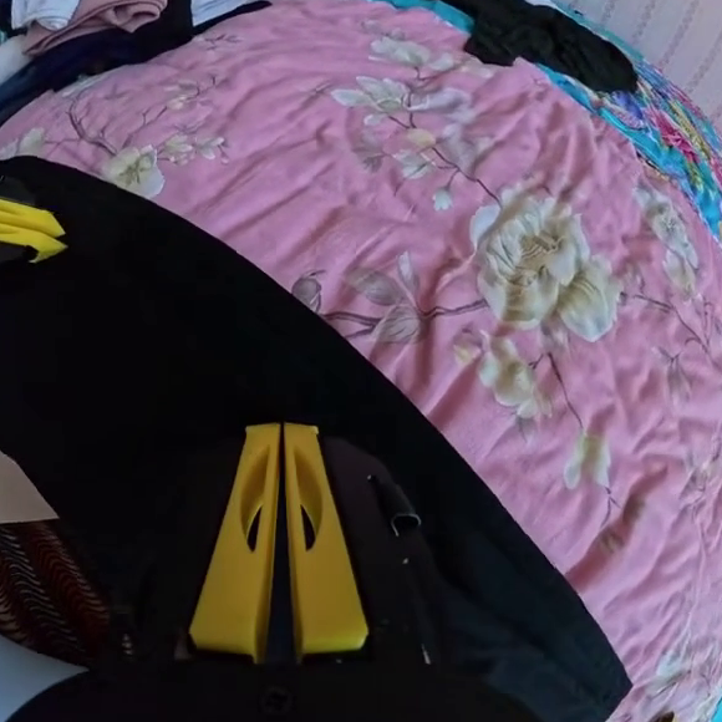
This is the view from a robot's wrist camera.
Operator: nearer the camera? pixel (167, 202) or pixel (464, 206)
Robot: pixel (167, 202)
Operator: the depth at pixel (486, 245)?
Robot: 49.0 cm
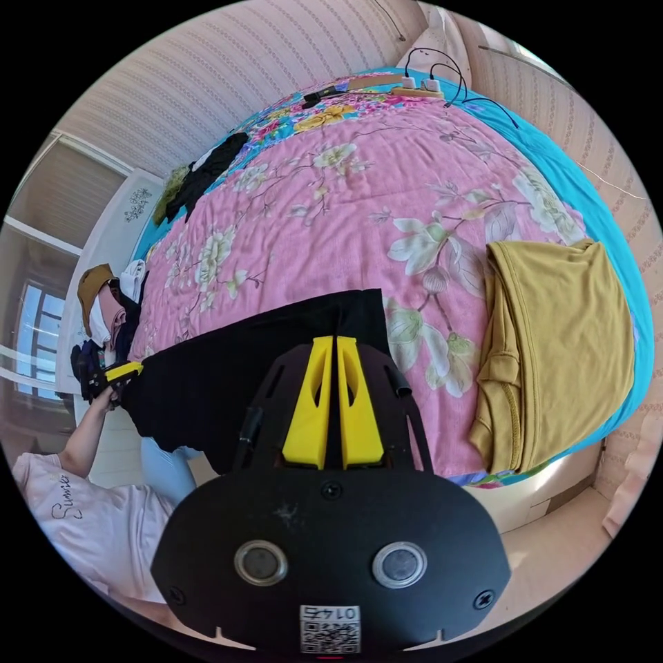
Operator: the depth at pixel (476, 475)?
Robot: 23.3 cm
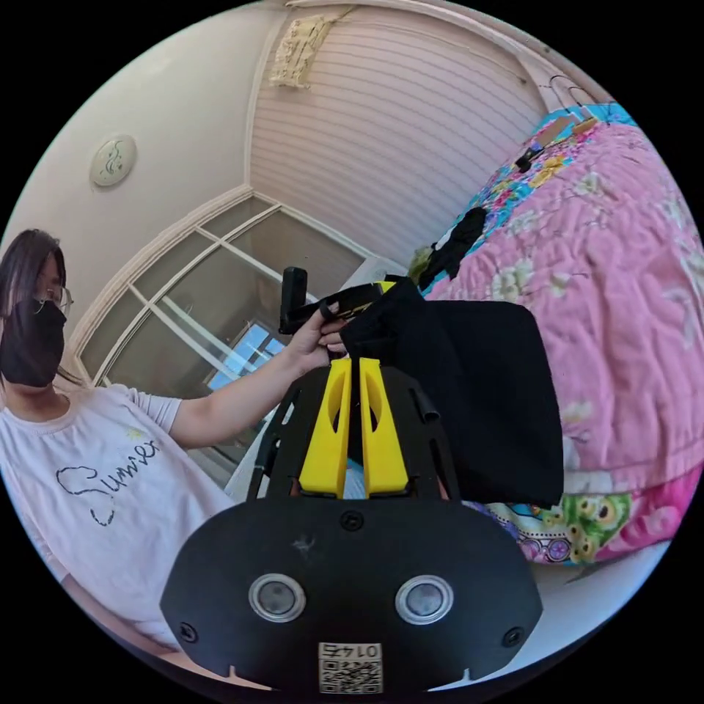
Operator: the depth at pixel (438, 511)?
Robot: 4.5 cm
